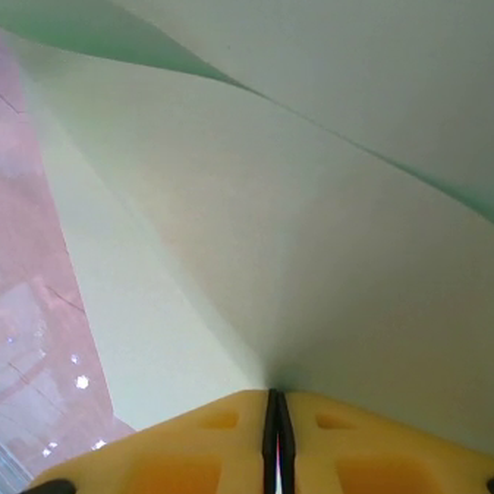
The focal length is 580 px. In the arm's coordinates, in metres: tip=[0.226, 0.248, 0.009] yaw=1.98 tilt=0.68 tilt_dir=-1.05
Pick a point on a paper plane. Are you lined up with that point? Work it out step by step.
Paper plane: at (395, 38)
Going straight down, the gripper lands at: (287, 410)
Error right in the picture ~ 0.014 m
Error up in the picture ~ 0.063 m
Picture right, in the arm's axes = (cos(yaw), sin(yaw)) = (cos(1.98), sin(1.98)) = (-0.398, 0.917)
Picture up, in the arm's axes = (-sin(yaw), cos(yaw)) = (-0.917, -0.398)
Move = error right * picture right + error up * picture up = 0.014 * (-0.398, 0.917) + 0.063 * (-0.917, -0.398) = (-0.063, -0.012) m
Target = tip + move = (0.226, 0.248) + (-0.063, -0.012) = (0.163, 0.236) m
Length of the move = sqrt((-0.063)**2 + (-0.012)**2) = 0.064 m
Lined up (within 0.02 m)? 0.064 >= 0.02, so no
